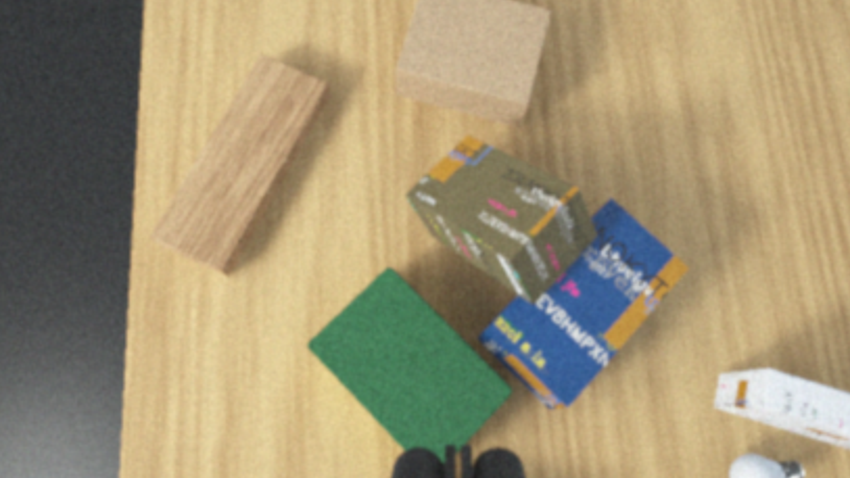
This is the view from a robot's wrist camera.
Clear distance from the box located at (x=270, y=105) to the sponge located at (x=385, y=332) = 65 mm
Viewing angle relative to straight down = 13 deg
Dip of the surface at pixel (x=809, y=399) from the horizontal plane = 0 deg
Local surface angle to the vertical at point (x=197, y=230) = 90 deg
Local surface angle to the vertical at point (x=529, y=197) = 53 deg
